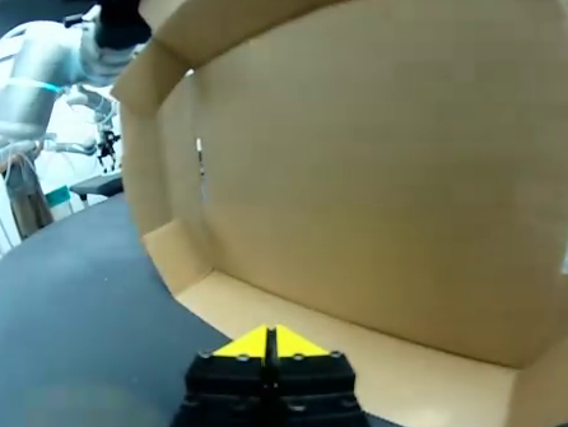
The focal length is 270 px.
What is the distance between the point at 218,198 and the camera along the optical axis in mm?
170

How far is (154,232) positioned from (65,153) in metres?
2.51

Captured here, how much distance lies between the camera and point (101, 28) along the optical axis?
0.502 ft

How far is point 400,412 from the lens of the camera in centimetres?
6.9

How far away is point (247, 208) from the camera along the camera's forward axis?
0.15 meters

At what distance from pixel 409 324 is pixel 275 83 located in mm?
129

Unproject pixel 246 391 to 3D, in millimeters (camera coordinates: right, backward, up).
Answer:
(-10, -64, -52)

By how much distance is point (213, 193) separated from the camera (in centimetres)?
17.3

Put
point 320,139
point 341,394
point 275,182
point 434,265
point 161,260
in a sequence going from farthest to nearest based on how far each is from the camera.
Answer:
1. point 161,260
2. point 275,182
3. point 320,139
4. point 434,265
5. point 341,394

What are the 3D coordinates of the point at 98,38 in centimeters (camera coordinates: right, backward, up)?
(-17.7, -17.1, 17.5)

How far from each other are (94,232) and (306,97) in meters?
0.37

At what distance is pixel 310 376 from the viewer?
0.07 m

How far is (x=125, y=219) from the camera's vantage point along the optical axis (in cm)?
35.8

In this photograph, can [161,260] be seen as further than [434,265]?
Yes

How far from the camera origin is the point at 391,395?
7.8cm

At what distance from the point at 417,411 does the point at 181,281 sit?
0.16m

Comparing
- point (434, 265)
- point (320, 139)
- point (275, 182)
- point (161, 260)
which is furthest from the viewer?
point (161, 260)

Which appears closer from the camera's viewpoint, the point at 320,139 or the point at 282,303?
the point at 320,139

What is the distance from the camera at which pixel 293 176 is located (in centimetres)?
12.8

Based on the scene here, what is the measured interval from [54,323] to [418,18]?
28.0 cm

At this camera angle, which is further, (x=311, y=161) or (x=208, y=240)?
(x=208, y=240)

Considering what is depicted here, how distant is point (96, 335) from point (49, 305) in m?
0.09

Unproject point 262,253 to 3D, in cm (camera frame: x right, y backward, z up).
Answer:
(-1.2, -15.3, -2.3)
